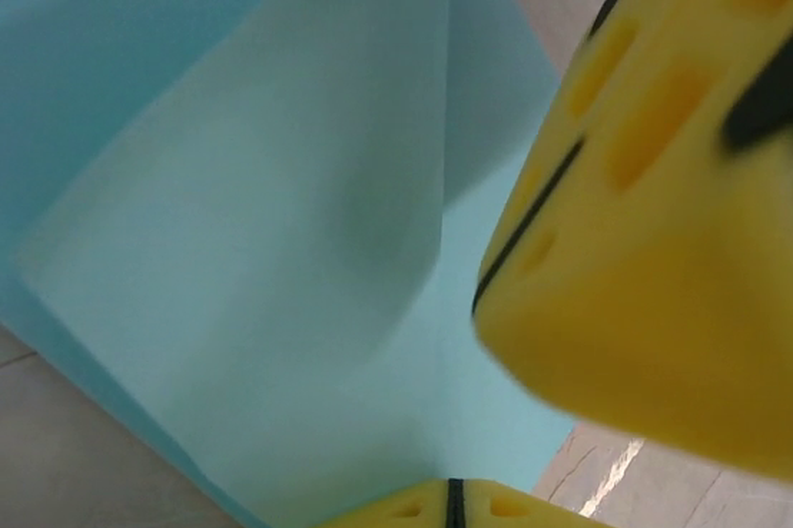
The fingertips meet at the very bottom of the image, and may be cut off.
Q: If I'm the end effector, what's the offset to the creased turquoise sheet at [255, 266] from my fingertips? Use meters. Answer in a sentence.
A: The move is 0.03 m to the left, 0.04 m up and 0.00 m forward.
